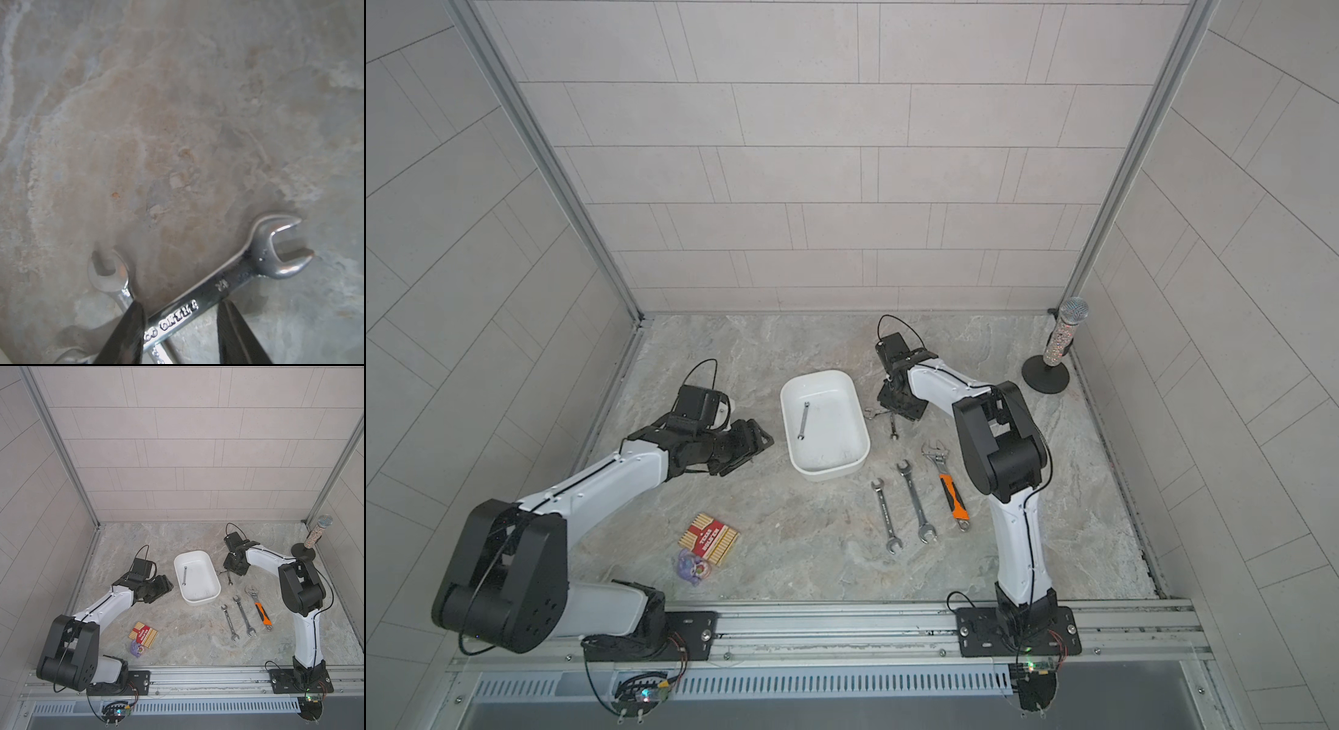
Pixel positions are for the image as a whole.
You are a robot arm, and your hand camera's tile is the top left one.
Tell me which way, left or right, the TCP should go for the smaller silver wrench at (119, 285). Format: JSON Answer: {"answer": "left"}
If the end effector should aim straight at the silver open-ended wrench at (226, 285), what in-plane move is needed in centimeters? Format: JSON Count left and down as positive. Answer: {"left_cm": -1.9, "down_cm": -1.1}
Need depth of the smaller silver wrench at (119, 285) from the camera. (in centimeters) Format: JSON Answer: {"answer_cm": 10.6}
